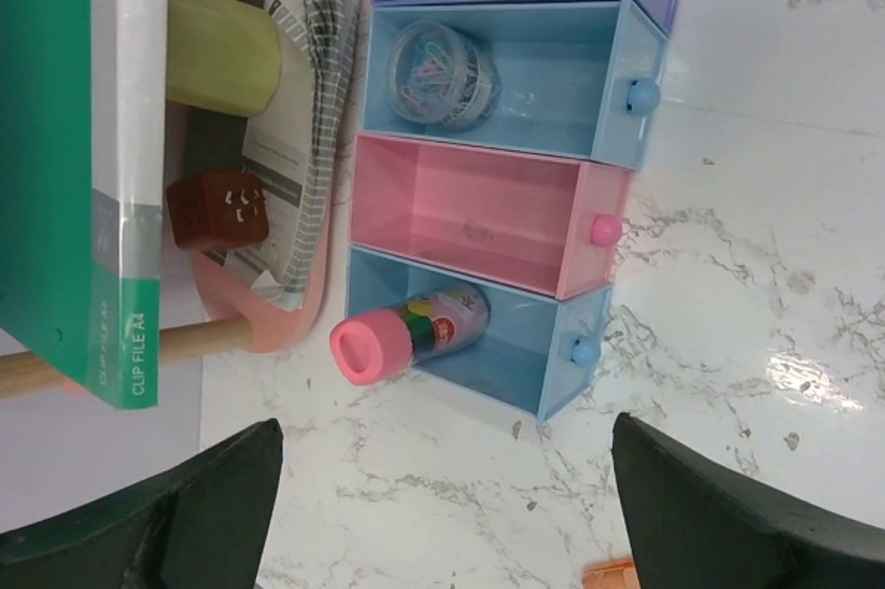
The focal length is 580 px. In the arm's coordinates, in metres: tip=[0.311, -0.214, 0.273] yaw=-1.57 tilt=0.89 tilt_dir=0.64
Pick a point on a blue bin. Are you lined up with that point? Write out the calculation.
Blue bin: pixel (579, 65)
Where the gripper would land if it went straight down: (698, 315)
Error right in the image ≈ -0.079 m
Error up in the image ≈ 0.152 m
Image right, in the arm's axes = (cos(yaw), sin(yaw)) = (cos(-1.57), sin(-1.57)) = (0.001, -1.000)
Image up, in the arm's axes = (-sin(yaw), cos(yaw)) = (1.000, 0.001)
Move = error right × image right + error up × image up = -0.079 × (0.001, -1.000) + 0.152 × (1.000, 0.001) = (0.152, 0.079) m
Target = tip + move = (0.311, -0.214) + (0.152, 0.079) = (0.463, -0.135) m
Length of the move = √(0.152² + 0.079²) = 0.171 m
Lined up (within 0.02 m)? 0.171 ≥ 0.02, so no
